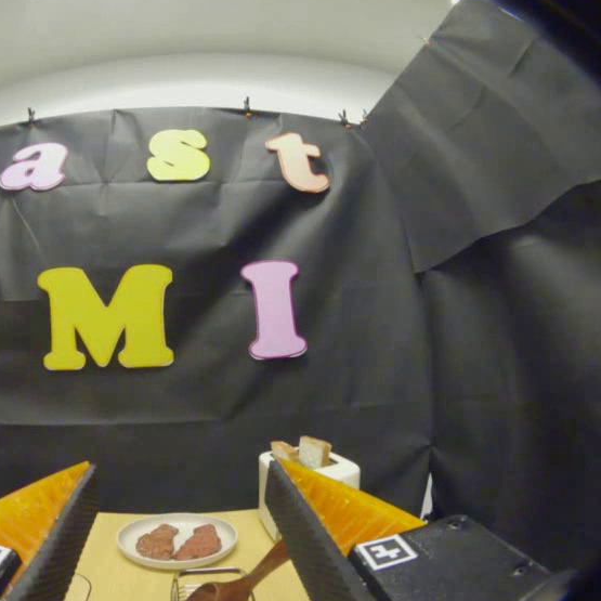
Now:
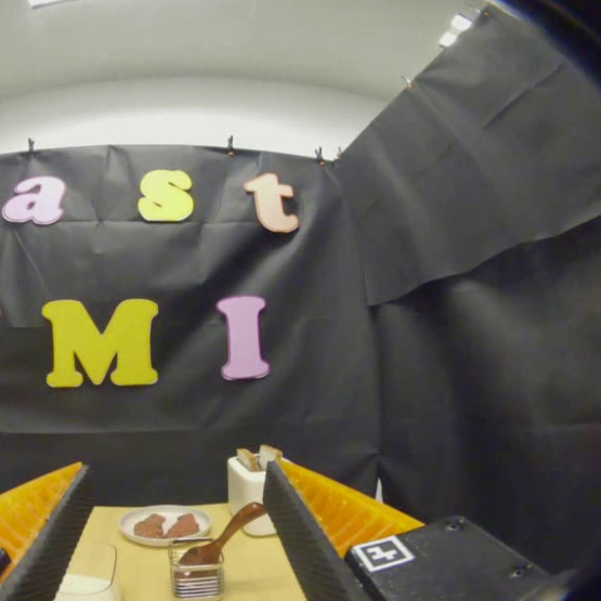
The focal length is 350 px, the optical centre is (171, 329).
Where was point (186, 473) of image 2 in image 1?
[210, 473]
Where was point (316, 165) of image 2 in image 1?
[342, 127]
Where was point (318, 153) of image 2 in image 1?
[342, 116]
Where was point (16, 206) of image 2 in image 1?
[14, 173]
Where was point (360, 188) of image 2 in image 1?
[391, 148]
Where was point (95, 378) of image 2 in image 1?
[100, 359]
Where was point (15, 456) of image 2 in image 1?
[9, 452]
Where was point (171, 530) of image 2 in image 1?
[184, 546]
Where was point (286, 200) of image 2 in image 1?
[313, 160]
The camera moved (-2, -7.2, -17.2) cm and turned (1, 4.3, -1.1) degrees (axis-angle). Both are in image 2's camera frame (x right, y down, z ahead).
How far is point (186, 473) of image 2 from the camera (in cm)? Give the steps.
Match in image 1: (210, 473)
Lens distortion: too large to triangulate
Estimated depth ≈ 104.5 cm
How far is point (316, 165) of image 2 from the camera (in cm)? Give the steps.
Match in image 1: (342, 127)
Lens distortion: too large to triangulate
Estimated depth ≈ 127.8 cm
